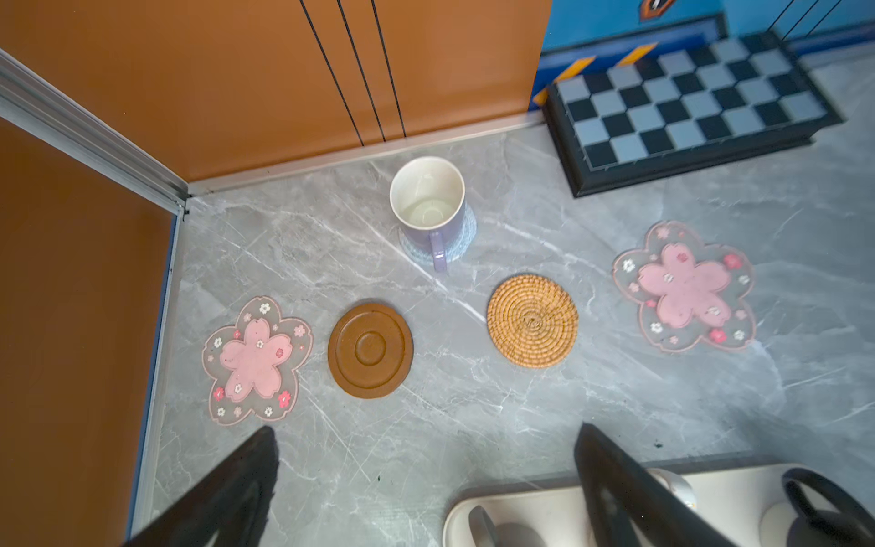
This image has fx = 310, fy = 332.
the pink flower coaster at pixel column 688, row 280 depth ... 37.1 centimeters
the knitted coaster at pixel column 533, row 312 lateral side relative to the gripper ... Right
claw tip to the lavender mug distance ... 33.9 centimeters
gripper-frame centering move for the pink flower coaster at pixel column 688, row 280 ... 32.1 centimeters right; 9.0 centimeters down
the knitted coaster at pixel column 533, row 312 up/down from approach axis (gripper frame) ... 12.8 centimeters down
